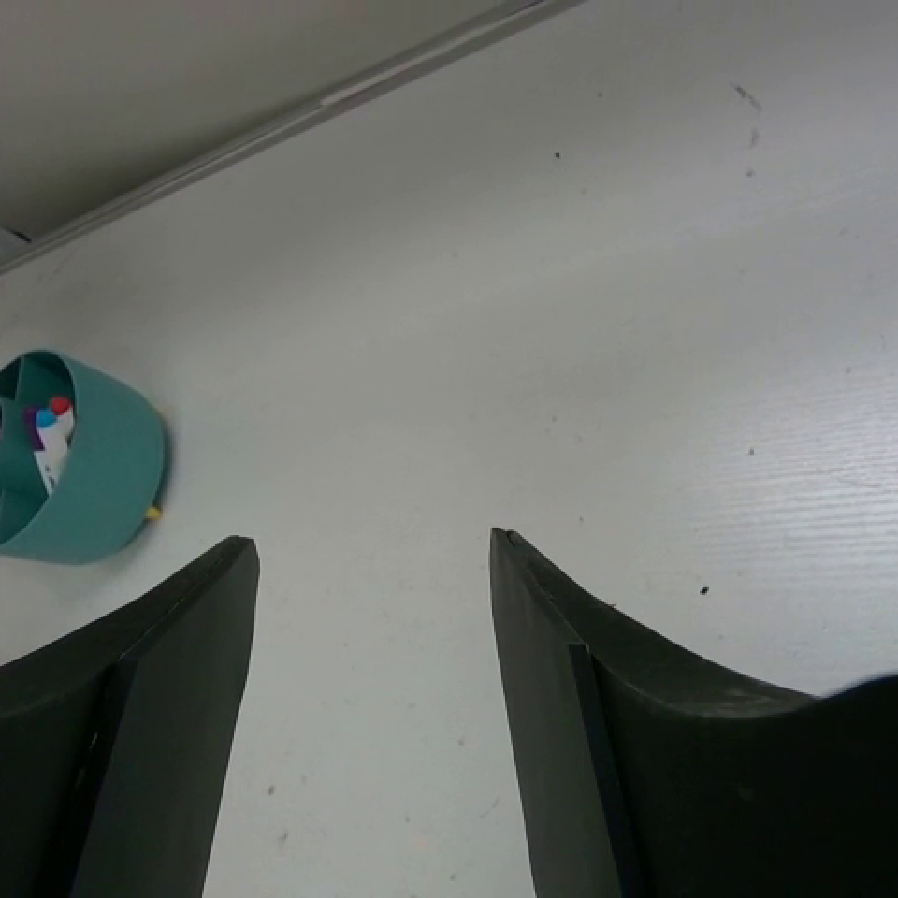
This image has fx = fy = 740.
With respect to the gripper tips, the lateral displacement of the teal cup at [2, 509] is 26cm to the left.
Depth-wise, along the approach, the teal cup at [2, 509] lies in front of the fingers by 21cm.
